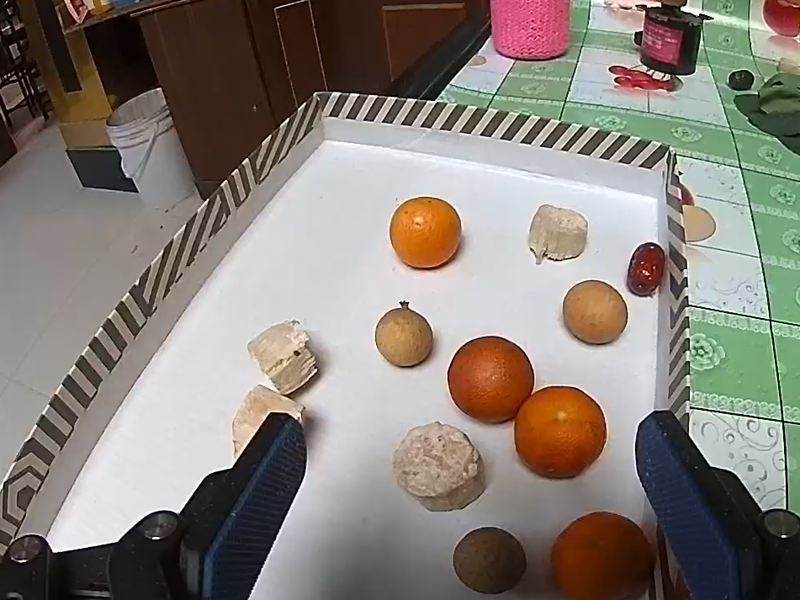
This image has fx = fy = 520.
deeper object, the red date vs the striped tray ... the striped tray
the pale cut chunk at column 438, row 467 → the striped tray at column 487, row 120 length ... 20.4 cm
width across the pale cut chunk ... 3.2 cm
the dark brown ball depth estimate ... 14.2 cm
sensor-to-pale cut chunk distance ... 16.2 cm
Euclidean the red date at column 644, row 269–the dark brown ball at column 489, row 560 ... 14.8 cm
